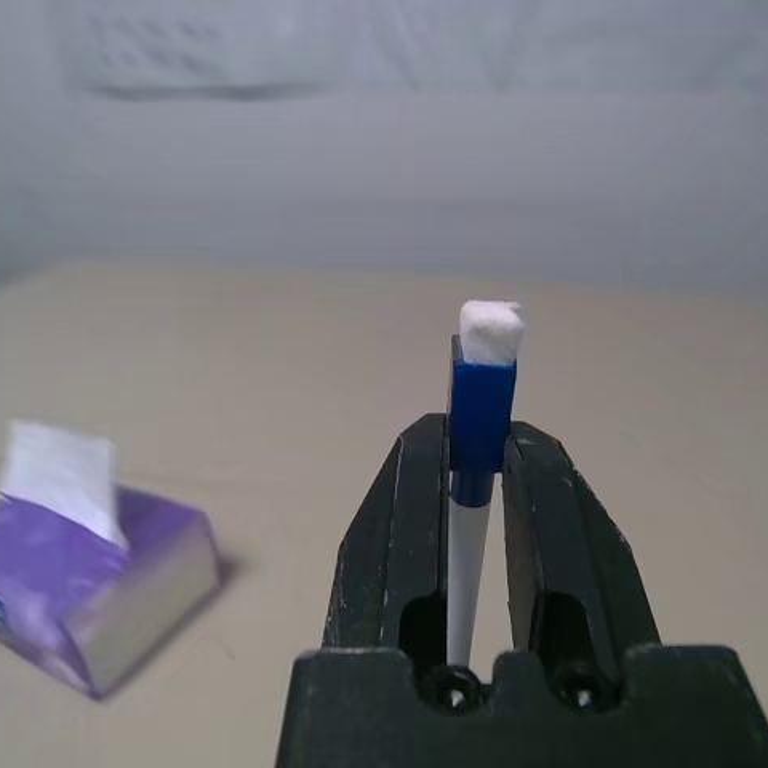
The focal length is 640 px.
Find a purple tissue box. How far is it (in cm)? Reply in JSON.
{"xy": [82, 607], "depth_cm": 31.3}
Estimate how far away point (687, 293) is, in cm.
94.9
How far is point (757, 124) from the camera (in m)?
1.112
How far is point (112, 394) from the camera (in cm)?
64.1
